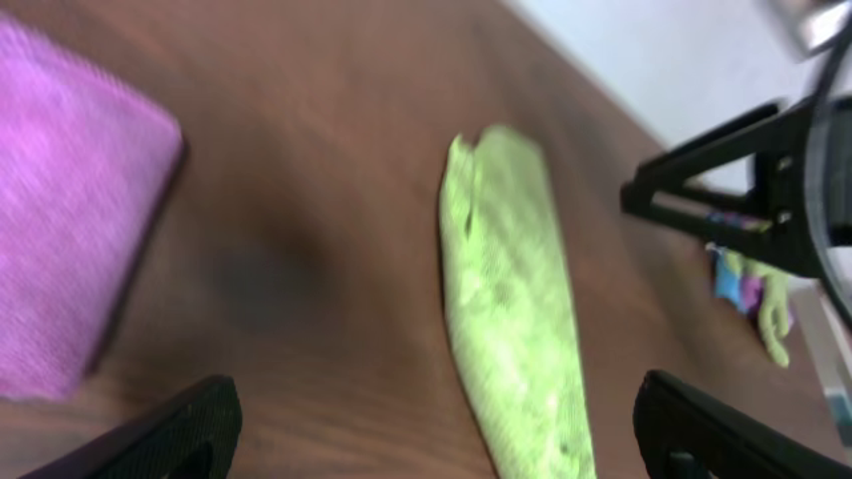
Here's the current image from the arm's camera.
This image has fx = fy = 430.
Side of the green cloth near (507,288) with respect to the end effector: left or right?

right

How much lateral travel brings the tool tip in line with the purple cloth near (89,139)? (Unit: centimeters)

Estimate: 12.6 cm left.

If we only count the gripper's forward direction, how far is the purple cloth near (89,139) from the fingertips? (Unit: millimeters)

Estimated 88 mm.

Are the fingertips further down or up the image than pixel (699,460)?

In the image, the fingertips appear further up.

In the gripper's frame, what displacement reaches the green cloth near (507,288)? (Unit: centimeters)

It's 5.5 cm right, 9.2 cm down and 19.0 cm forward in the gripper's frame.

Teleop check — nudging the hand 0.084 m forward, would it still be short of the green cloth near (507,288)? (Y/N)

Y

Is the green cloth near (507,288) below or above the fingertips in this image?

In the image, the green cloth near (507,288) is above the fingertips.

